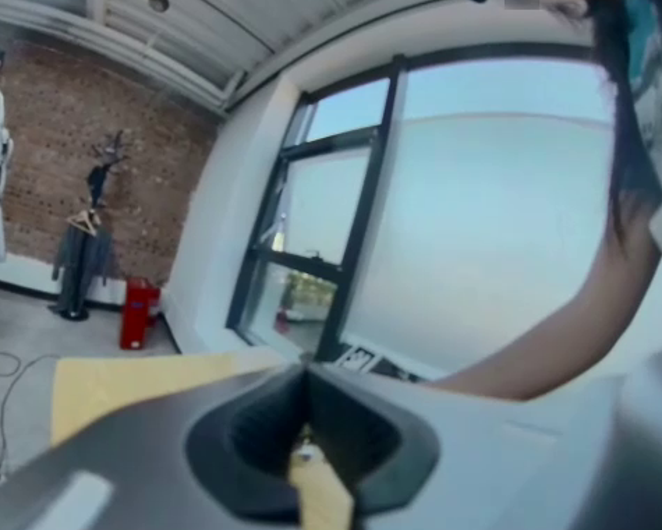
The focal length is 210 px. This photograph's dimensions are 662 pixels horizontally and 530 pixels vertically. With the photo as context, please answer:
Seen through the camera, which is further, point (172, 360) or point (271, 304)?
point (271, 304)

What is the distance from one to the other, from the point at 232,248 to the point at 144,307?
2.809 ft

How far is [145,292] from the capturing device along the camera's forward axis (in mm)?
1247

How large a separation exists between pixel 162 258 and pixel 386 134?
8.123 feet

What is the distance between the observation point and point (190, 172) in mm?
1989

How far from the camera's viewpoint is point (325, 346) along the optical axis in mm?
988

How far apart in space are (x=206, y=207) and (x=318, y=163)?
109.0cm

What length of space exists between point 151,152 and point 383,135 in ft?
7.568

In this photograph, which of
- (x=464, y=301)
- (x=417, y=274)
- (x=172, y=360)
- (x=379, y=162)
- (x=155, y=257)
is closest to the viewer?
(x=172, y=360)

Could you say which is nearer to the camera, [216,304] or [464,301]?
[464,301]

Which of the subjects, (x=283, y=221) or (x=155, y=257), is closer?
(x=283, y=221)

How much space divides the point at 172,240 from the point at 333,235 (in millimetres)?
1939

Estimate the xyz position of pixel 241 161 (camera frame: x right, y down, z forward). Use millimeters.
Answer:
(-683, -821, 1445)

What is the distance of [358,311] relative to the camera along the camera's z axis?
1060 millimetres

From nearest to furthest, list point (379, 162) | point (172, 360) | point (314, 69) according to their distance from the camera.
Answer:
1. point (172, 360)
2. point (379, 162)
3. point (314, 69)

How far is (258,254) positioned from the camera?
5.060 feet

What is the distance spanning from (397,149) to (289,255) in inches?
35.94

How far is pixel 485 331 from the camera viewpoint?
732 mm

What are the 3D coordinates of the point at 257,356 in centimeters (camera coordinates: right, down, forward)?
(-23.5, 30.1, 62.6)

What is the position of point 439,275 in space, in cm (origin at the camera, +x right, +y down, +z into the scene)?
(47.4, 4.6, 88.0)

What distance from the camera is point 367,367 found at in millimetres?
288

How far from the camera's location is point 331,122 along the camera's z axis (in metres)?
1.517

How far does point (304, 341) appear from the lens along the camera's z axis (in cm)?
138.8
